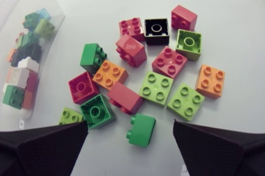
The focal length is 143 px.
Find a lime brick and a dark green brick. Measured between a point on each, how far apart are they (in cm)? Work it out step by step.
Lime brick: pixel (70, 116), depth ≈ 16.9 cm
Dark green brick: pixel (142, 130), depth ≈ 13.5 cm
Offset in the image plane ≈ 8.8 cm
Depth offset = 16.9 − 13.5 = 3.4 cm
Total distance = √(offset in the image plane² + depth offset²) = √(8.8² + 3.4²) = 9.4 cm
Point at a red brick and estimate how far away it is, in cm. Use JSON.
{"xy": [125, 98], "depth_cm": 14.8}
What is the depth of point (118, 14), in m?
0.22
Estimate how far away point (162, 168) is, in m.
0.15
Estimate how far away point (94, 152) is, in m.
0.17
